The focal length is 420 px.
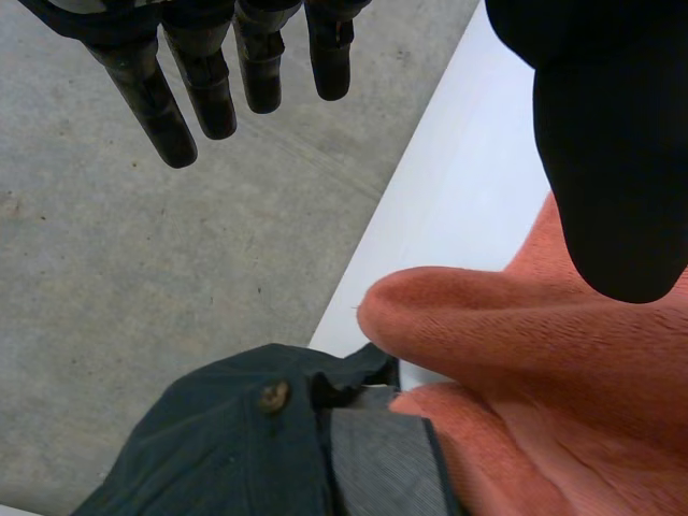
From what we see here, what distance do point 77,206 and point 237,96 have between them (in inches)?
9.78

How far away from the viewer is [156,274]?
1.806 ft

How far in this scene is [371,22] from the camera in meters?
0.634

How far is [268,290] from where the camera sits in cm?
59.9

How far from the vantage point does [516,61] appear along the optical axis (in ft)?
1.473

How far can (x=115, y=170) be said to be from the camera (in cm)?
53.0

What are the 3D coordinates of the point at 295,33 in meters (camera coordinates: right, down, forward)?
(-0.071, -0.324, 0.597)

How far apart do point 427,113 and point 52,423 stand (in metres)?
0.663

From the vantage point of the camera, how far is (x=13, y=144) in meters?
0.494

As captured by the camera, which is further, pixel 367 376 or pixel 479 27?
pixel 479 27

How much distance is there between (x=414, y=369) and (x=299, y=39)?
495 mm

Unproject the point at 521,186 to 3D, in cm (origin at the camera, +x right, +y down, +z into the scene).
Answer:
(14.1, -6.0, 33.5)

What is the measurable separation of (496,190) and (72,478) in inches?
23.80

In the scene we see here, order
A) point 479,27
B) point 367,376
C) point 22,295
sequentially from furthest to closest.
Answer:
1. point 479,27
2. point 22,295
3. point 367,376

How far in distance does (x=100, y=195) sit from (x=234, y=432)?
0.444 meters

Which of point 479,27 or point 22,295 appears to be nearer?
point 22,295

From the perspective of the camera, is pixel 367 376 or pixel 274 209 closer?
pixel 367 376

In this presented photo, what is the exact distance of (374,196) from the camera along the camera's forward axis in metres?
0.646

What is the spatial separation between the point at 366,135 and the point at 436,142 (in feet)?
0.431

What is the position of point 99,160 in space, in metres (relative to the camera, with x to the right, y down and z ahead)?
(-0.307, -0.126, 0.524)

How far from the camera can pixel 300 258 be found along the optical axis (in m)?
0.613

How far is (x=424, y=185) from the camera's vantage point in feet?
1.695

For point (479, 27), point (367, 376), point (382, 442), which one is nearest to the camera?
point (382, 442)
